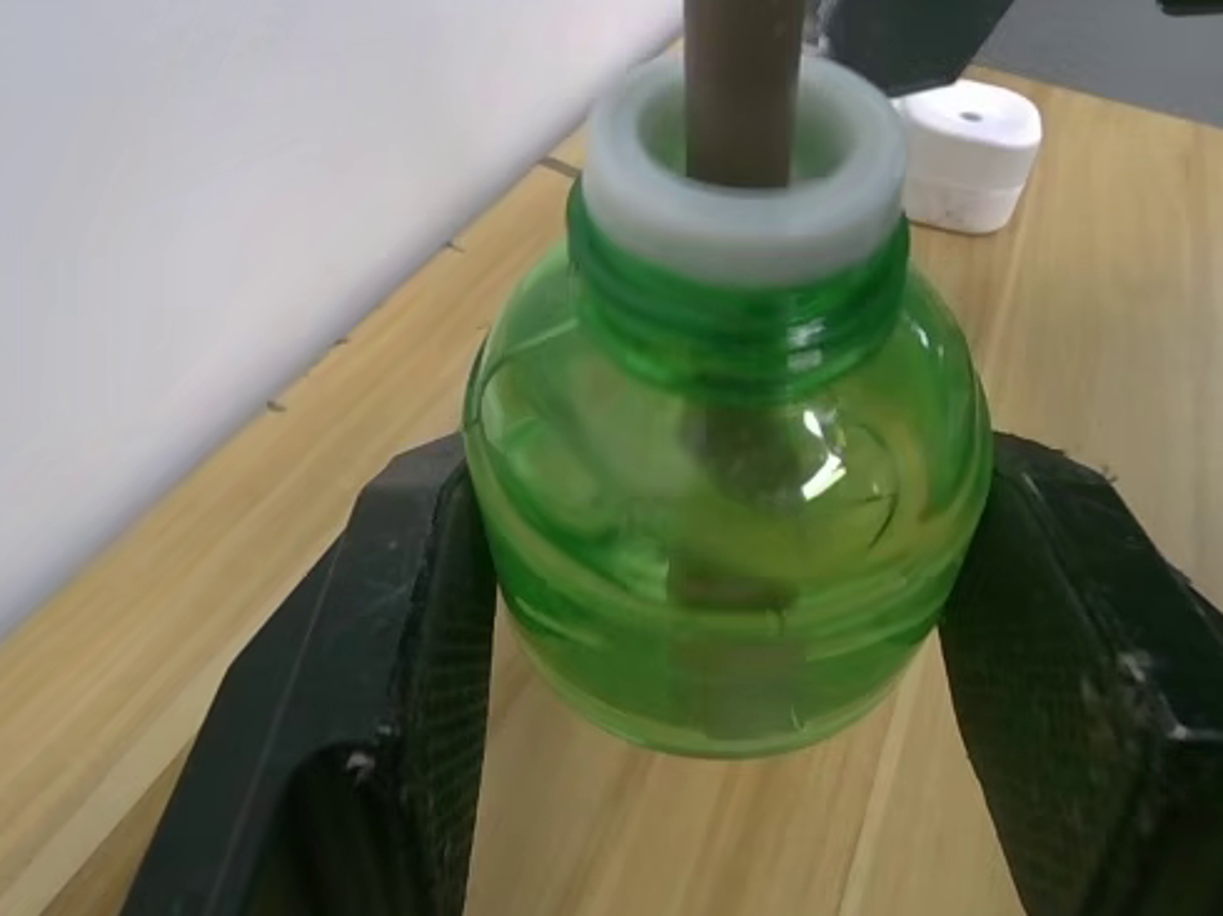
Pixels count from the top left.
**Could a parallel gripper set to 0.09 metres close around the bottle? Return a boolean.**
true

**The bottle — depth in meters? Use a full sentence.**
The bottle lies at roughly 0.068 metres from the camera.

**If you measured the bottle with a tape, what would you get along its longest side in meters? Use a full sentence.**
The object referred to as the bottle is roughly 0.056 metres long.

